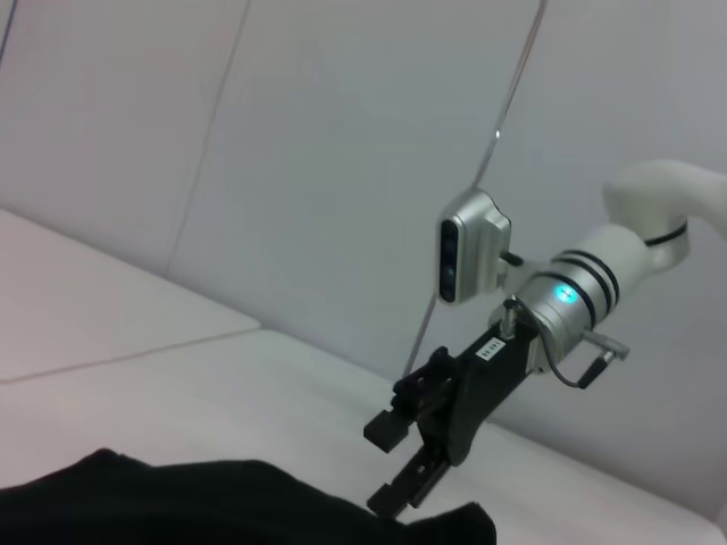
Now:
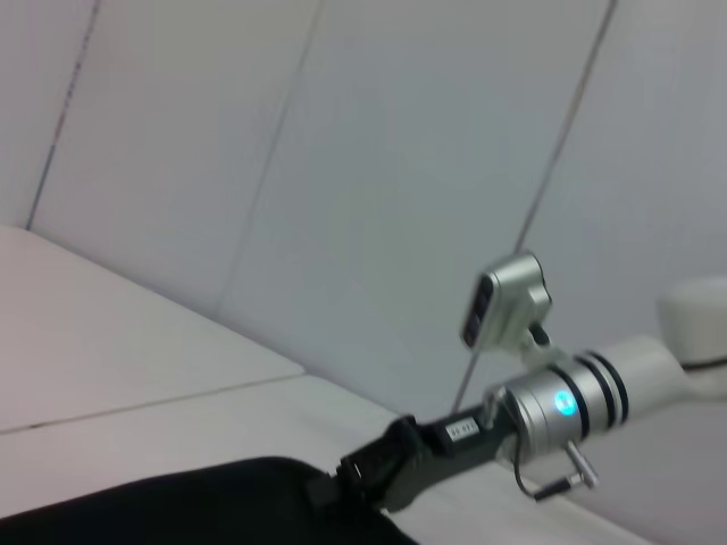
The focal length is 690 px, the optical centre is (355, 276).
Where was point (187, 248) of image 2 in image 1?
[134, 204]
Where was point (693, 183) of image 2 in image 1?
[646, 121]
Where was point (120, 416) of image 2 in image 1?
[64, 377]
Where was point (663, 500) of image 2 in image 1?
[620, 436]
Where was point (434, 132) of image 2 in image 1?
[385, 75]
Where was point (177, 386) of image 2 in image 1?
[126, 345]
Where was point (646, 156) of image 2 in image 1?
[600, 94]
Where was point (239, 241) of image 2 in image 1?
[187, 195]
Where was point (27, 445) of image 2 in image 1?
out of view
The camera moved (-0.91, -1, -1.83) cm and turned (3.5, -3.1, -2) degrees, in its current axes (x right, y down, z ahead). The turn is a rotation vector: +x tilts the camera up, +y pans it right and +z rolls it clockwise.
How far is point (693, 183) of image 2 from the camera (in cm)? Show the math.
In image 1: (646, 121)
Lens distortion: small
Without the rotation = (646, 121) rotated by (-3.5, 3.1, 2) degrees = (692, 172)
Parallax in y = 172 − 183 = -11 px
Pixels from centre = 172 − 276 = -104 px
Depth = (focal length × move down − pixels from centre × move ahead) / parallax = (690 × (-1) − (-104) × (-1.83)) / (-11) = (-690 − 190.32) / (-11) = -880.32 / (-11) = 80.0 cm
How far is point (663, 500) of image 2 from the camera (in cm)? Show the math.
In image 1: (620, 436)
Lens distortion: small
Without the rotation = (620, 436) rotated by (-3.5, 3.1, 2) degrees = (662, 496)
Parallax in y = 496 − 500 = -4 px, too small to triangulate
Depth ≈ 81.0 cm
